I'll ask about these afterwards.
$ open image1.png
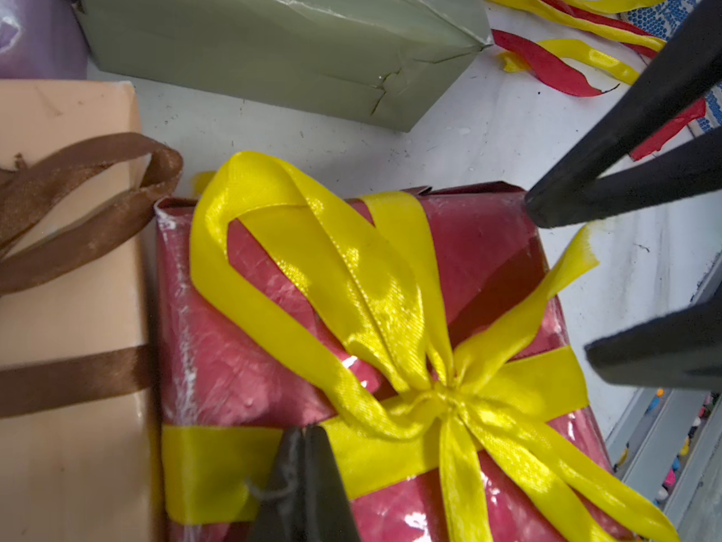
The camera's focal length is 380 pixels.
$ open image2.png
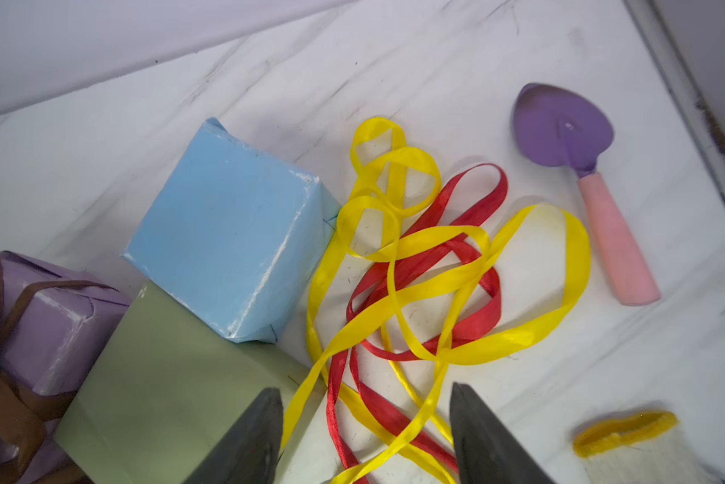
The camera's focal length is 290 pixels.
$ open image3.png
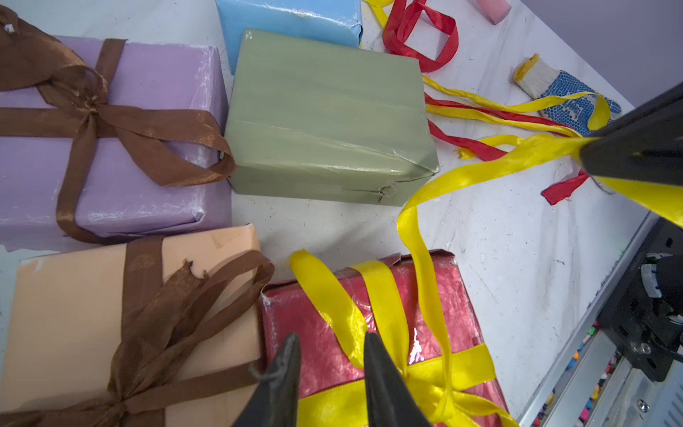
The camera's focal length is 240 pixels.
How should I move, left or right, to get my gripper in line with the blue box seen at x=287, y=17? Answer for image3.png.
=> Confirmed: left.
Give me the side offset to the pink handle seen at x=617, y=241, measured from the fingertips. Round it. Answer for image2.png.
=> 20 cm right to line up with the pink handle seen at x=617, y=241.
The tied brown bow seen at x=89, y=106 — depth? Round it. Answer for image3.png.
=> The tied brown bow seen at x=89, y=106 sits about 15 cm away.
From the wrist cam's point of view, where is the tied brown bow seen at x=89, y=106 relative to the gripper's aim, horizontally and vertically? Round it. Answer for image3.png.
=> Move 15 cm left and 7 cm up.
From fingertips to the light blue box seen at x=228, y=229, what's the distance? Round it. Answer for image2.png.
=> roughly 18 cm
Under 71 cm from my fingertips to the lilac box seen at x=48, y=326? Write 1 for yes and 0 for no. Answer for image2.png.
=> 1
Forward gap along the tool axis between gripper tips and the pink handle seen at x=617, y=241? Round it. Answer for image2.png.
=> Roughly 14 cm ahead of the tips.
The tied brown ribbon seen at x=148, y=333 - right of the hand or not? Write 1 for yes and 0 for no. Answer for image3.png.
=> 0
